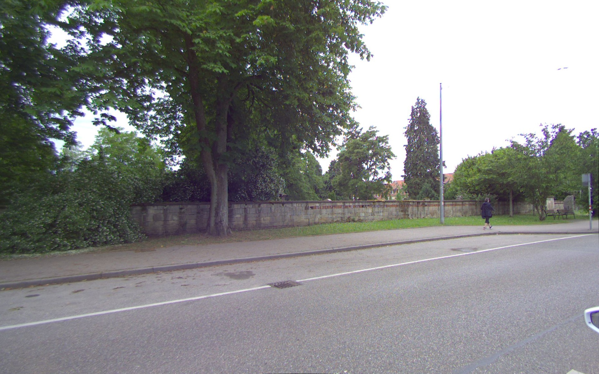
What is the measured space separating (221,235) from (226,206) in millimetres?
2780

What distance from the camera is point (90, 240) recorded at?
391 inches

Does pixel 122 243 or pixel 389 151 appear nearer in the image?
pixel 122 243

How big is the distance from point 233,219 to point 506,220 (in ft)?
54.1

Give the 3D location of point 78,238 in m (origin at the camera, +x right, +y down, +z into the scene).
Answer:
(-6.82, 1.44, 9.39)

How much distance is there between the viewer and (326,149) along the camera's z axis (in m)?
12.8

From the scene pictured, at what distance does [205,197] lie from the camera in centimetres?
1493

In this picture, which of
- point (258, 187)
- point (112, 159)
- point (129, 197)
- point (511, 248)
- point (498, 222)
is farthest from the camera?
point (112, 159)

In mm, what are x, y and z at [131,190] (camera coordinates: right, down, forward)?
(-7117, 68, 12825)

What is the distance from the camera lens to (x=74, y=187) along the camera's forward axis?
31.5 ft

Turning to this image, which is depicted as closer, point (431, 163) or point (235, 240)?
point (235, 240)

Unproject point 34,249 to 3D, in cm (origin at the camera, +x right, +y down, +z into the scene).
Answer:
(-751, 163, 864)

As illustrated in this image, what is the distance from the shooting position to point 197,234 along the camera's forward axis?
12121 mm

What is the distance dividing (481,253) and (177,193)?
12.2m

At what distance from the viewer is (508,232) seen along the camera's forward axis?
1471 centimetres

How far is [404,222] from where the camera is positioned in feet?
56.9

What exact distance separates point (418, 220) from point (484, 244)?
316 inches

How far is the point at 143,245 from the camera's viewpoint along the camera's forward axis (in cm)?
967

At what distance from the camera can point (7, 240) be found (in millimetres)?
8568

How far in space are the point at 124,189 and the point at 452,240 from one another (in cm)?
1283

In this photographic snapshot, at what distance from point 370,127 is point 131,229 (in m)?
49.6

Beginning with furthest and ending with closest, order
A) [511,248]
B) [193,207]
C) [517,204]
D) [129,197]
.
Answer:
[517,204] > [193,207] > [129,197] > [511,248]

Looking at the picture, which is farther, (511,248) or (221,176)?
(221,176)
